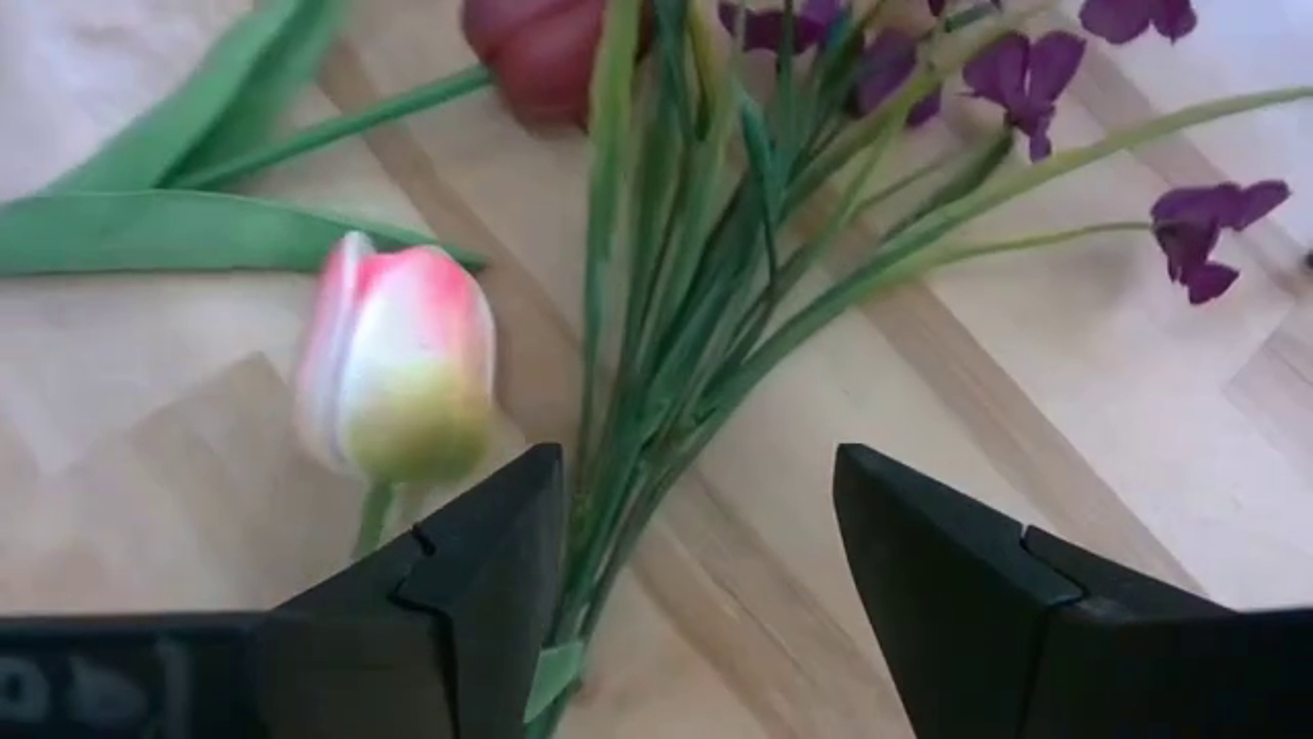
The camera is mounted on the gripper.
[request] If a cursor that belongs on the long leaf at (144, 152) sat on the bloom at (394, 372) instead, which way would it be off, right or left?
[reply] right
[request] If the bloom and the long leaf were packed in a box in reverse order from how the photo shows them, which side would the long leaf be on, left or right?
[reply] right
